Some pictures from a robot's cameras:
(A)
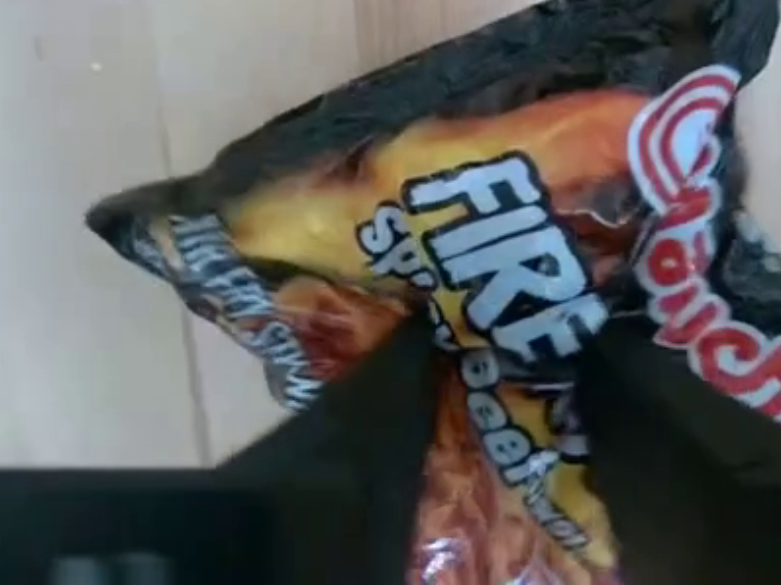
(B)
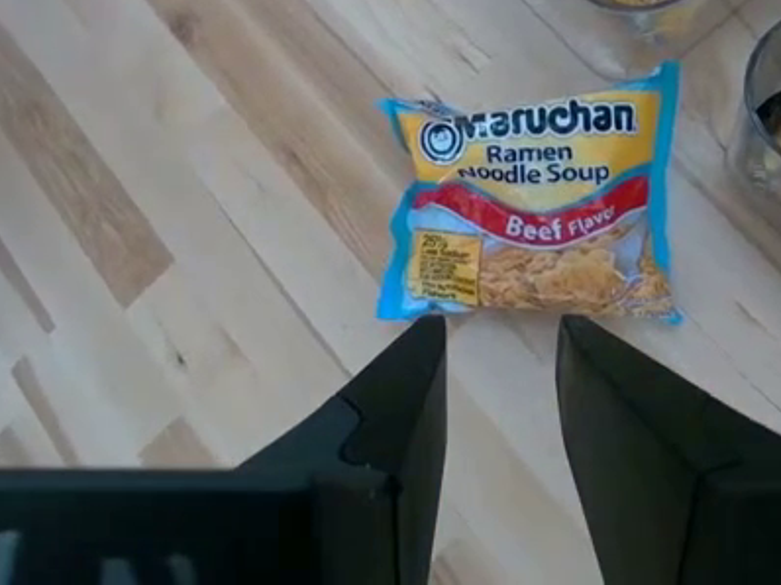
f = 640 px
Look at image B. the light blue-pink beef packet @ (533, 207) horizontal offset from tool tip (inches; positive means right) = 1.1
